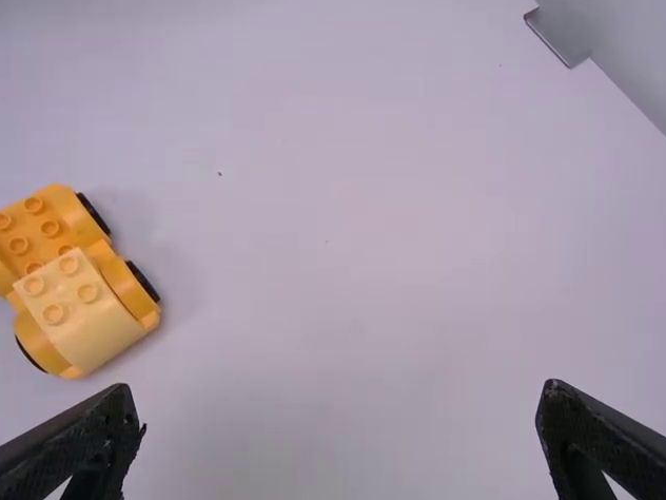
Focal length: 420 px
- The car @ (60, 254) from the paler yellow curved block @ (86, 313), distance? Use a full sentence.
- The distance from the car @ (60, 254) to the paler yellow curved block @ (86, 313) is 4.2 cm.
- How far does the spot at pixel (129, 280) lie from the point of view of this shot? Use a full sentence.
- Seen from the camera, the spot at pixel (129, 280) lies at a depth of 20.2 cm.
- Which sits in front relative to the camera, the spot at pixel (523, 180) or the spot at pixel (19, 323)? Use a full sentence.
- The nearer to the camera, of the spot at pixel (523, 180) and the spot at pixel (19, 323), is the spot at pixel (19, 323).
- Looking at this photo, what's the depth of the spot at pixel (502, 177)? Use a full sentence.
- The spot at pixel (502, 177) has a depth from the camera of 30.4 cm.
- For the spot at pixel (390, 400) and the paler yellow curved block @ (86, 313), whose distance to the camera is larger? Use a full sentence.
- Of the spot at pixel (390, 400) and the paler yellow curved block @ (86, 313), the one farther from the camera is the spot at pixel (390, 400).
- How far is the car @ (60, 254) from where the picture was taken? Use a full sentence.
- In this image, the depth of the car @ (60, 254) is roughly 20.7 cm.
